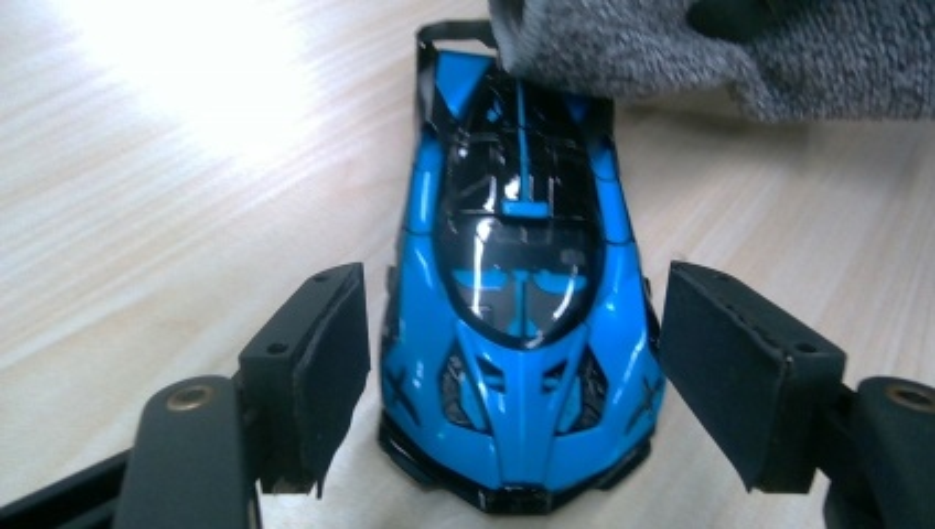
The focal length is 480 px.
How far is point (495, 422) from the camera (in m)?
0.106
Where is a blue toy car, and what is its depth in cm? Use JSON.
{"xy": [521, 375], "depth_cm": 10.9}
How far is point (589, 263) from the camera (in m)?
0.123
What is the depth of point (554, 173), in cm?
13.3
